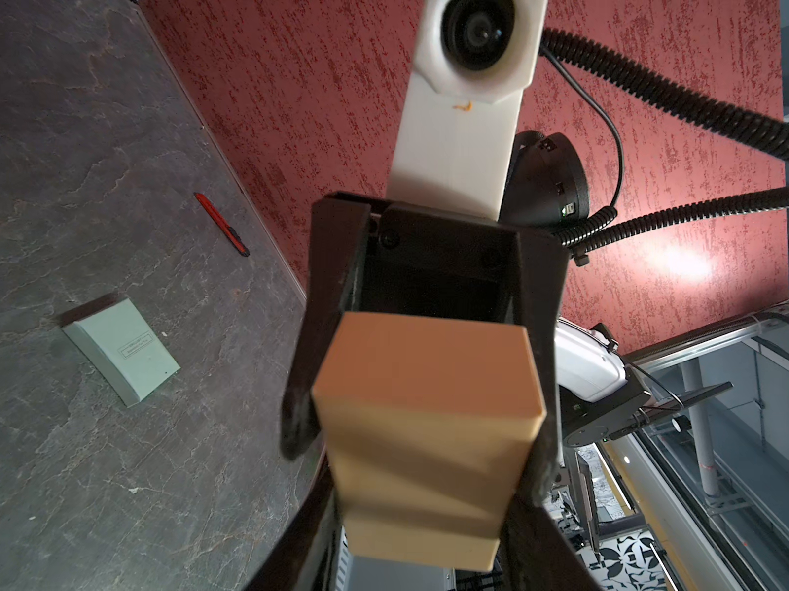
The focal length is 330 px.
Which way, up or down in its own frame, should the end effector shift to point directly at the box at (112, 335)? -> Down
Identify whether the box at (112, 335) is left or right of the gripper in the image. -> Left
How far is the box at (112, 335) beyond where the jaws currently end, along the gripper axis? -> 18.1 centimeters
